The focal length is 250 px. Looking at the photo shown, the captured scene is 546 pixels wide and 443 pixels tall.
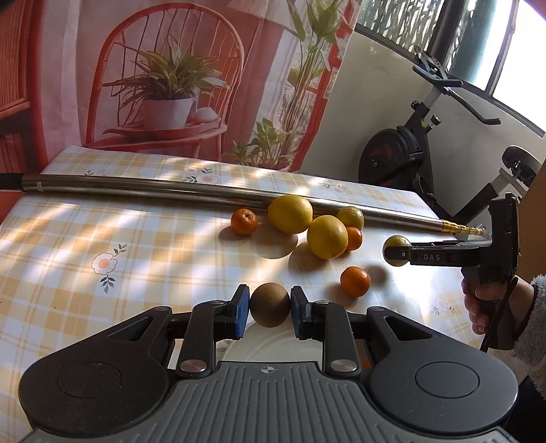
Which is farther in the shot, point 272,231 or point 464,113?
point 464,113

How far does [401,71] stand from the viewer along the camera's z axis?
3.859 feet

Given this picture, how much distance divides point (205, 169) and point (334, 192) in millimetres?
256

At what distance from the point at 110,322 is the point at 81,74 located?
1.585ft

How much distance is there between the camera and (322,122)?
1.38 meters

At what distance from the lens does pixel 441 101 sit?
3.593 feet

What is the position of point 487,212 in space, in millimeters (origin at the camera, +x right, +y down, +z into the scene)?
(899, -75, 759)

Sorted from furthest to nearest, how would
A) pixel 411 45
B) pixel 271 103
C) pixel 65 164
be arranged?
pixel 411 45 → pixel 271 103 → pixel 65 164

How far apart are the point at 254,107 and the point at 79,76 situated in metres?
0.54

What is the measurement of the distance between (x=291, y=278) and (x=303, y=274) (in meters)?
0.02

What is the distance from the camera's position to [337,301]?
0.957 ft

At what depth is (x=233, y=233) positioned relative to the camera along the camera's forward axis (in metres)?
0.33

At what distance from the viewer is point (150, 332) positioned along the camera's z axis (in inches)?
2.91

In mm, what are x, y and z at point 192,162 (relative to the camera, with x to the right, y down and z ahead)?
(-143, -128, 453)

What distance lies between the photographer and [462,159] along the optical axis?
1.05m

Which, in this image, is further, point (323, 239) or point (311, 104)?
point (311, 104)

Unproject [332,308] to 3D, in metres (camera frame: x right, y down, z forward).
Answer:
(0.026, 0.031, 0.097)

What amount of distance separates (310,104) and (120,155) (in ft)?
2.44

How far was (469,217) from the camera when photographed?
2.535 ft

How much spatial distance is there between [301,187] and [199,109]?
36.8 cm

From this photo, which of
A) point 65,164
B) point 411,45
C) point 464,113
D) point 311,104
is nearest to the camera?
point 65,164

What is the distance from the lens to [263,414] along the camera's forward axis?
0.04m

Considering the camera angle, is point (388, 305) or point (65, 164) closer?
point (388, 305)
